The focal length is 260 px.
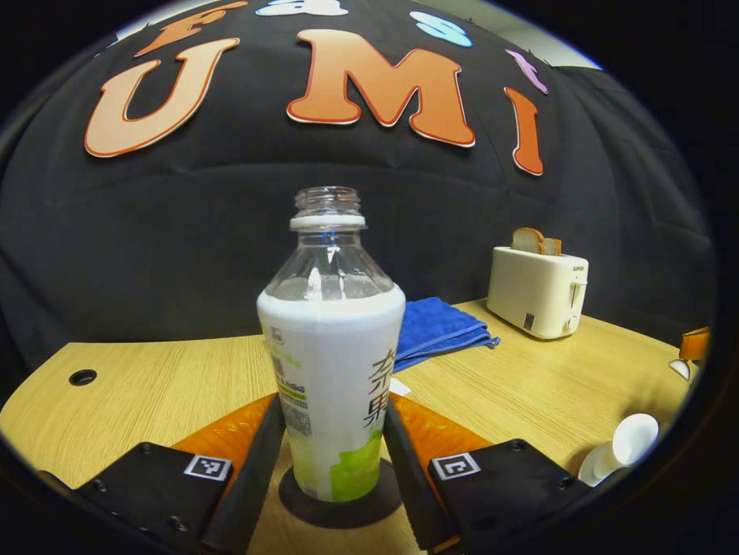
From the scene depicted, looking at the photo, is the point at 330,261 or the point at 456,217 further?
the point at 456,217

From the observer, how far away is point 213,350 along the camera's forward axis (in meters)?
0.336

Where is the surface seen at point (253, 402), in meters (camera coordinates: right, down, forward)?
(-0.059, 0.077, 0.112)

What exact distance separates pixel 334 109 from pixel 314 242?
0.392 meters

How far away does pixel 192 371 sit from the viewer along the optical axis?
27.0 centimetres

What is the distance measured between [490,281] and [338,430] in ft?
1.807

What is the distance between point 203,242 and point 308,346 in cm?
33.9

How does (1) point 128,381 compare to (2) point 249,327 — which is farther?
(2) point 249,327

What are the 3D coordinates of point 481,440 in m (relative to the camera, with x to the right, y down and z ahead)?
(0.051, 0.076, 0.080)

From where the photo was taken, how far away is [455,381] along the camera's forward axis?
0.290 meters

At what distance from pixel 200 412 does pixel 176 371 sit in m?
0.109

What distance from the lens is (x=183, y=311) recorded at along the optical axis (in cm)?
33.4

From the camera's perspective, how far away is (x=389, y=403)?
0.123 m

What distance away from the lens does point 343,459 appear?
0.101 meters

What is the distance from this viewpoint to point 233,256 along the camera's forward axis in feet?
1.144

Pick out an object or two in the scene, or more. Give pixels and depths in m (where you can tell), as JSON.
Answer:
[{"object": "bottle", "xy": [330, 377], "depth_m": 0.086}, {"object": "dark coaster", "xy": [339, 510]}]

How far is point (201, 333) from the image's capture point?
1.175 feet

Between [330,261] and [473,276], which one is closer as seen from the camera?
[330,261]
